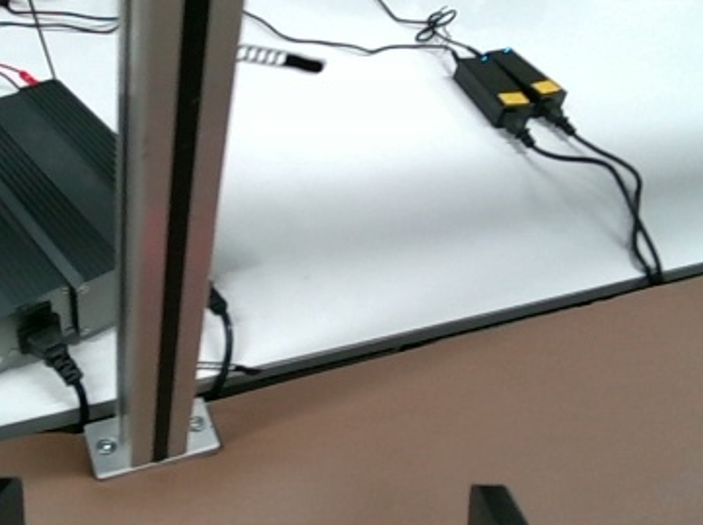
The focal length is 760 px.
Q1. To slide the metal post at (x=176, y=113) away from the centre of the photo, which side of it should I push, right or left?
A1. right

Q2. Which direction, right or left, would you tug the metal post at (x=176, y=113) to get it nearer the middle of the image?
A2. right

